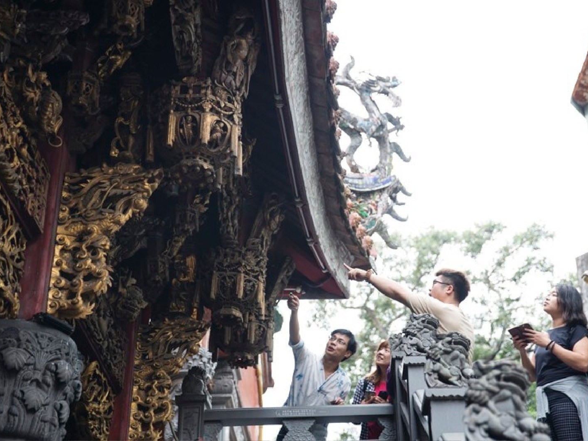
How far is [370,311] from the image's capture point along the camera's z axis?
84.0ft

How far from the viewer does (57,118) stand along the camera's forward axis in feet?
15.4

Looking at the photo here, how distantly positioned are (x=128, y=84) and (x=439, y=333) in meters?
2.32

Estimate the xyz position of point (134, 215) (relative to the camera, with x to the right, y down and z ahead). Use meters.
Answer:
(-0.86, -0.02, 5.13)

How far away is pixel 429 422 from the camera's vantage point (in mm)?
4231

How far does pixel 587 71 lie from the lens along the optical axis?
12.0 m

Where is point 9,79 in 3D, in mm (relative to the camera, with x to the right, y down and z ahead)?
(-1290, -641, 4302)

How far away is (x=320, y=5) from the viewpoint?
597 cm

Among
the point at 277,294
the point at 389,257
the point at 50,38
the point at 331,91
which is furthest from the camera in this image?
the point at 389,257

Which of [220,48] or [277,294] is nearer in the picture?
[220,48]

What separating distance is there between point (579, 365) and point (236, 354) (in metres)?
2.91

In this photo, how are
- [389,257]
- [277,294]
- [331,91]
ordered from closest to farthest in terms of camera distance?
1. [331,91]
2. [277,294]
3. [389,257]

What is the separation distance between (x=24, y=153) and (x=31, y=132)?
196 millimetres

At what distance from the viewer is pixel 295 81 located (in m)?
6.03

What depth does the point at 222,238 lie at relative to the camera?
7101 millimetres

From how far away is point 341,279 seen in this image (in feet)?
28.1

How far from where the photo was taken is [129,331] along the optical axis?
706 centimetres

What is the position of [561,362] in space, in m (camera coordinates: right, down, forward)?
(1.67, 0.89, 5.89)

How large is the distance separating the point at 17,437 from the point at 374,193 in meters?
10.4

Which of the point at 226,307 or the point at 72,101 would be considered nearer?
the point at 72,101

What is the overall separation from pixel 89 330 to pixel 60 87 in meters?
1.62

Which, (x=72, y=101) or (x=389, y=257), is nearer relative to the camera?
(x=72, y=101)

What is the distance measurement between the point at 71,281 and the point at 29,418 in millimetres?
756
